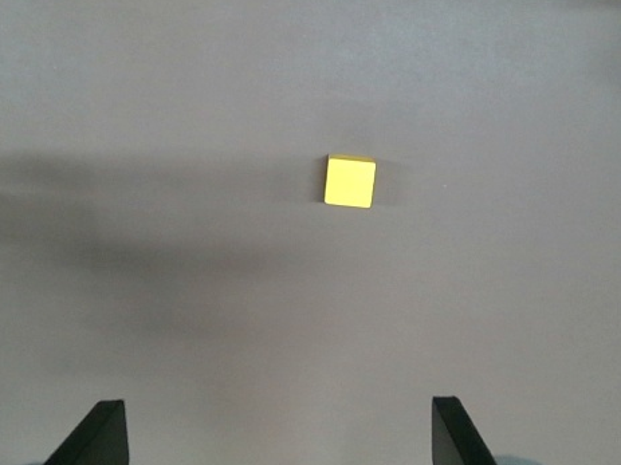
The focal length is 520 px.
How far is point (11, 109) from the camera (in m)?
0.59
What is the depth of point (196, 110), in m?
0.58
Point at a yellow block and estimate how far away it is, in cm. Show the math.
Location: (348, 173)
Edges: (347, 205), (353, 155)
Size in pixels = sqrt((353 - 347)**2 + (205 - 155)**2) = 50 px
Actual size ~ 5.2 cm
Depth = focal length * actual size / size in pixels = 520 * 5.2 / 50 = 54.1 cm
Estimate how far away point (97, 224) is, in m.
0.61
